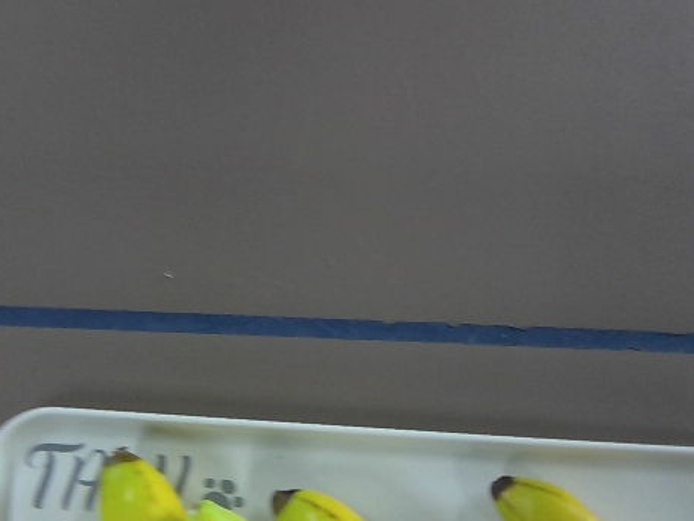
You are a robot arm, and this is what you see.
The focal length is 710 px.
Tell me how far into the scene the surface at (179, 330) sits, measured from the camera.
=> Around 337 millimetres.
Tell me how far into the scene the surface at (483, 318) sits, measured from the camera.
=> Around 347 millimetres.
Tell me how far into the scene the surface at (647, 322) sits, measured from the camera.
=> Around 352 millimetres.
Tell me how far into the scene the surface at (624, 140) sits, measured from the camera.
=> Around 368 millimetres.
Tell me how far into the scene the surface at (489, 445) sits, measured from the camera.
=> Around 329 millimetres.
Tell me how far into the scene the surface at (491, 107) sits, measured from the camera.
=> Around 367 millimetres.
